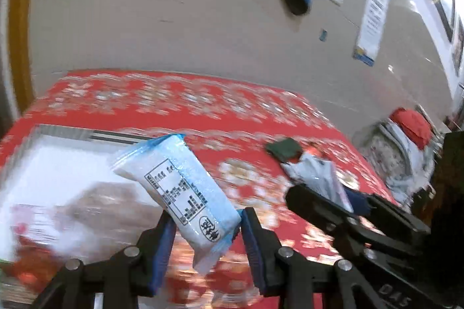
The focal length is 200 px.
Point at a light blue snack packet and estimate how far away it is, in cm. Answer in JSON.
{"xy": [177, 184], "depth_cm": 10.6}
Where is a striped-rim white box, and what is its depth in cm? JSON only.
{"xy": [55, 161], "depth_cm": 22.6}
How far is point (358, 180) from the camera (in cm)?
35.8
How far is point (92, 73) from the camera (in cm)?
47.8
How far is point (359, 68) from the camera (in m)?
0.69
